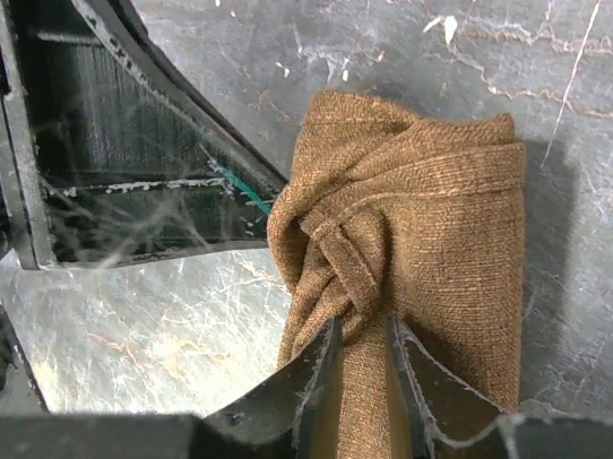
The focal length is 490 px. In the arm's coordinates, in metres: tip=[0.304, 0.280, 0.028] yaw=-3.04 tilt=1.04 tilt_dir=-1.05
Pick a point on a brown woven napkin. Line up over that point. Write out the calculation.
Brown woven napkin: pixel (396, 223)
Going straight down, the gripper lands at: (365, 327)
Error right in the image ≈ 0.012 m
Error up in the image ≈ 0.031 m
Image right, in the arm's axes = (cos(yaw), sin(yaw)) = (cos(-3.04), sin(-3.04)) = (-0.995, -0.101)
Image up, in the arm's axes = (-sin(yaw), cos(yaw)) = (0.101, -0.995)
Move = error right × image right + error up × image up = 0.012 × (-0.995, -0.101) + 0.031 × (0.101, -0.995) = (-0.009, -0.032) m
Target = tip + move = (0.304, 0.280) + (-0.009, -0.032) = (0.295, 0.248) m
Length of the move = √((-0.009)² + (-0.032)²) = 0.033 m
Lined up already (within 0.02 m)? 0.033 ≥ 0.02, so no
